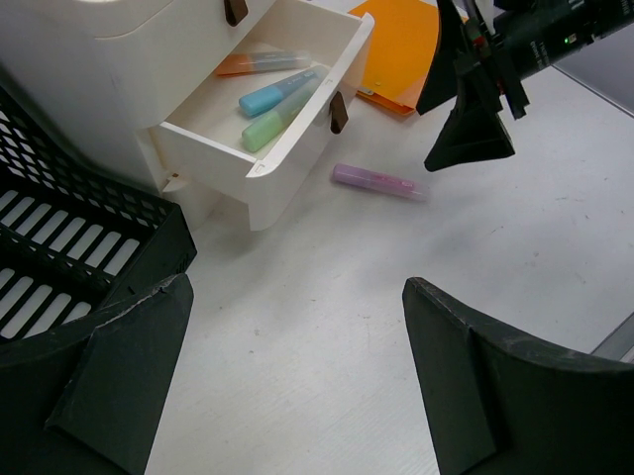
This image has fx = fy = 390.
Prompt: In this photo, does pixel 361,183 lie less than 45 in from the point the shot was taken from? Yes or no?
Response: yes

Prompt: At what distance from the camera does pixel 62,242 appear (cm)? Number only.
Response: 41.9

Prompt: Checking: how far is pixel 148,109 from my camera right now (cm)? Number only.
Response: 29.5

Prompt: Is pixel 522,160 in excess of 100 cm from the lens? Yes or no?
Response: no

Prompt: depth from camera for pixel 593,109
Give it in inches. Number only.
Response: 23.3

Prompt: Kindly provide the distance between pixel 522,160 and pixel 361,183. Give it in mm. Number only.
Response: 235

